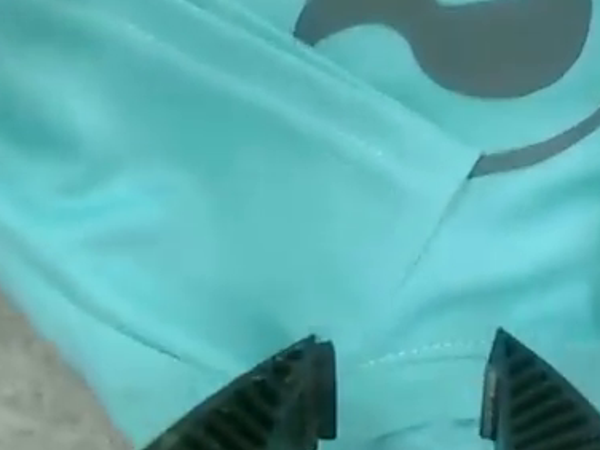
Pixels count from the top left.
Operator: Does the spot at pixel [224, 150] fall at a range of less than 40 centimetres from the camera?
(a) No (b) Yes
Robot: b
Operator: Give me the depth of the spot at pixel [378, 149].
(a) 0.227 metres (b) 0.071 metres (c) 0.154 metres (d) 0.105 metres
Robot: c
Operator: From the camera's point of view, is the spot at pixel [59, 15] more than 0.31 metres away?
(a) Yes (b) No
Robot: b
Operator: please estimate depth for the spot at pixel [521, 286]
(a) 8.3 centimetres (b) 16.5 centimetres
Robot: b
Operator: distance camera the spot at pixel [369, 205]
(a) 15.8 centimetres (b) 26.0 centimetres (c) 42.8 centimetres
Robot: a
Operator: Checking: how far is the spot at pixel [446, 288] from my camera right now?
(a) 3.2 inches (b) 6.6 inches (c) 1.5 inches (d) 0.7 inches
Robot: b
